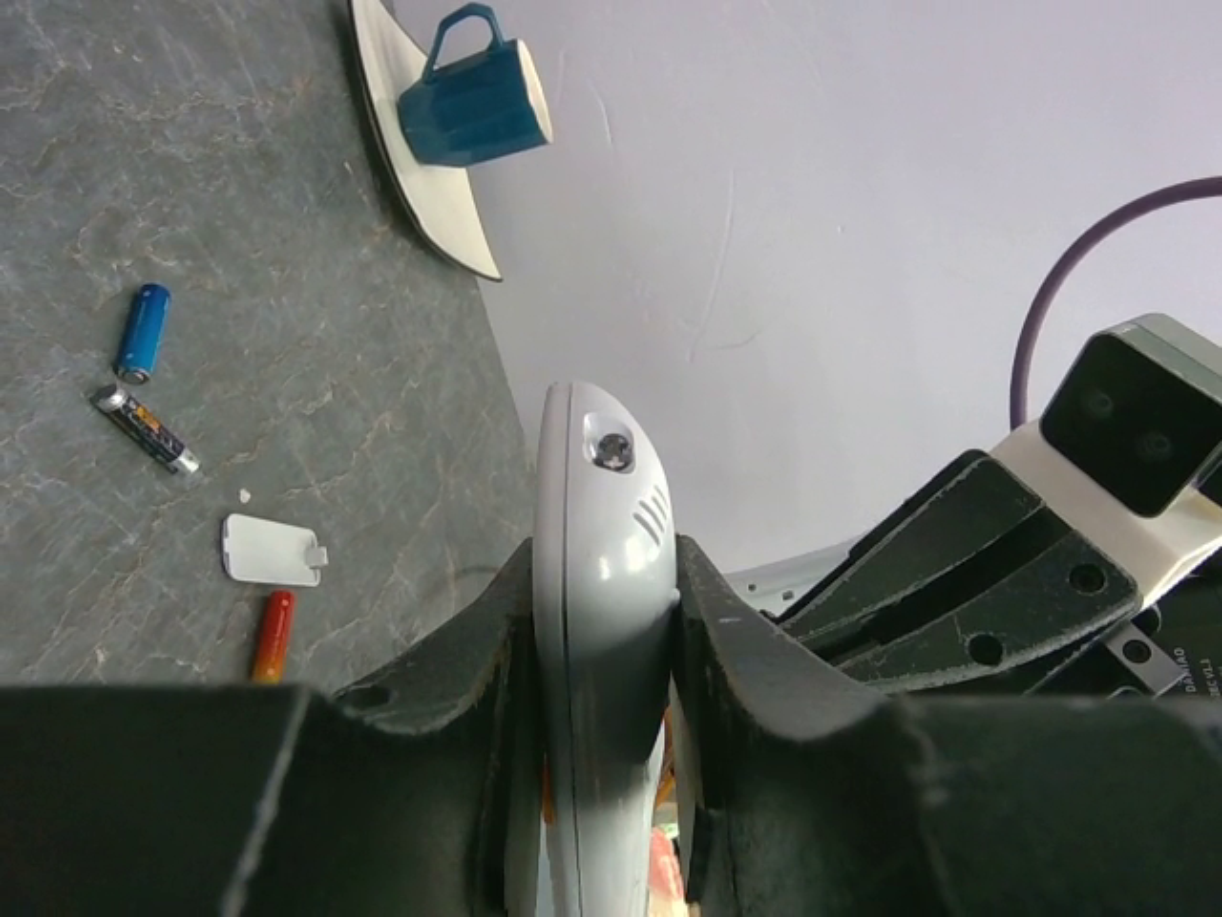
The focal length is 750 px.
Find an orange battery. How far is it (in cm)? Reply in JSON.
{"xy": [277, 616], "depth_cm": 31.1}
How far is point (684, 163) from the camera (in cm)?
74.8
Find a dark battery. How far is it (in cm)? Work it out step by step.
Position in the image: (128, 415)
Edges: (101, 390), (194, 472)
Size in pixels = √((194 - 101)² + (472 - 390)²) = 124 px
Real size ≈ 4.2 cm
Depth = focal length · real size / size in pixels = 750 · 4.2 / 124 = 25.4 cm
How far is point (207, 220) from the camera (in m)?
0.34
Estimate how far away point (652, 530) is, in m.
0.10
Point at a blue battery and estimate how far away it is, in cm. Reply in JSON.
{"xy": [146, 319], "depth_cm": 27.8}
